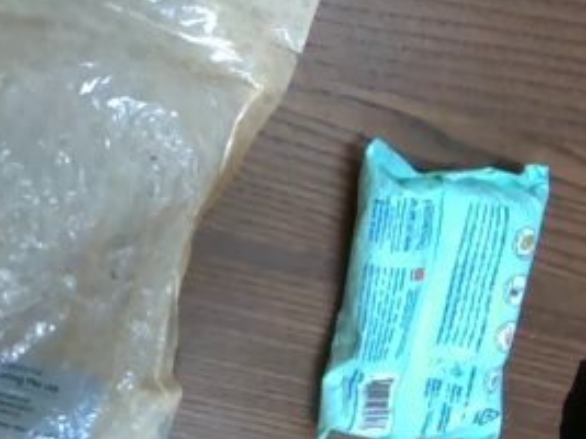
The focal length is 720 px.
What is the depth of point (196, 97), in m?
0.259
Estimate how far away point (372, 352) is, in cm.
28.3
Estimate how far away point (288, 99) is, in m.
0.292
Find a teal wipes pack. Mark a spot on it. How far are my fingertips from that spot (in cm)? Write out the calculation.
Where the fingertips would meet: at (211, 390), depth ≈ 9.5 cm
Teal wipes pack: at (448, 222), depth ≈ 27.5 cm
Forward = object depth − fingertip depth = 27.5 − 9.5 = 18.0 cm
Right of the fingertips ≈ 9.0 cm
Down from the fingertips ≈ -0.1 cm
Distance = √(forward² + right² + down²) = √(18.0² + 9.0² + (-0.1)²) = 20.1 cm
